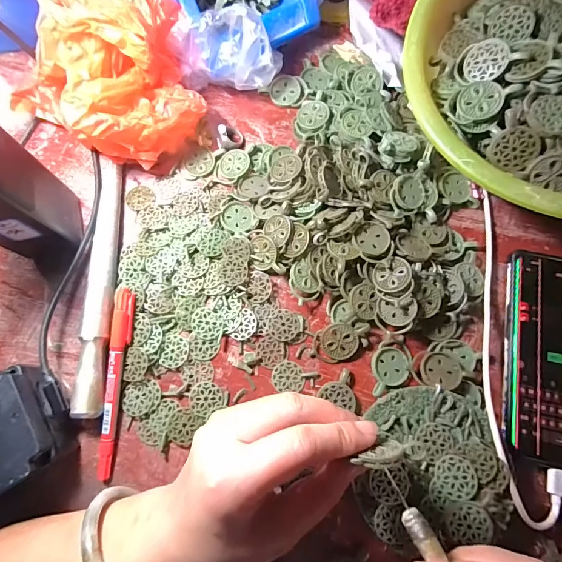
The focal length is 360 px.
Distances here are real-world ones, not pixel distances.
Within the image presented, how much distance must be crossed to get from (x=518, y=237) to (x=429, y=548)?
0.268 metres

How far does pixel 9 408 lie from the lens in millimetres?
239

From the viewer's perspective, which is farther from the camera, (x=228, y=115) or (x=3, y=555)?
(x=228, y=115)

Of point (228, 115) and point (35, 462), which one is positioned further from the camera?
point (228, 115)

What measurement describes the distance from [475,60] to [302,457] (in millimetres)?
294

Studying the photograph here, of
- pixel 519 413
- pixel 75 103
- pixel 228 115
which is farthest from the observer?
pixel 228 115

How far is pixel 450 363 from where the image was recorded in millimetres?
296

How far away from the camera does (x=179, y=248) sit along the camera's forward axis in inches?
12.26

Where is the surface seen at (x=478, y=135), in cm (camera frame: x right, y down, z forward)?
(14.9, -11.1, 27.8)

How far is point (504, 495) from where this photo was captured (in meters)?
0.264

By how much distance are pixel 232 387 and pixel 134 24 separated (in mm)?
289

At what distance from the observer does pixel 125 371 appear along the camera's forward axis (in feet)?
0.936

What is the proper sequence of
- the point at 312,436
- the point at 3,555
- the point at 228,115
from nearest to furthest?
the point at 312,436 < the point at 3,555 < the point at 228,115

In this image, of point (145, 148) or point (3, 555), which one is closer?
point (3, 555)

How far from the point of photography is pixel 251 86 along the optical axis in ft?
1.076

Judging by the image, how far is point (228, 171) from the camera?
329 mm

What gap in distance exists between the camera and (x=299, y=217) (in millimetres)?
308

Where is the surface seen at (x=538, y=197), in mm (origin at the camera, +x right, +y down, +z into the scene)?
(161, -53, 235)

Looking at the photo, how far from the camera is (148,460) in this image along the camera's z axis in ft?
0.918

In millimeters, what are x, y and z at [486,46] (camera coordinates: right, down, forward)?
(148, -170, 262)

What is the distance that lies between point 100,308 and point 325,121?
25.6 centimetres

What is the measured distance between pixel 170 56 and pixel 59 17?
0.088 meters

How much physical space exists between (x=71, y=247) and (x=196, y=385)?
0.505ft
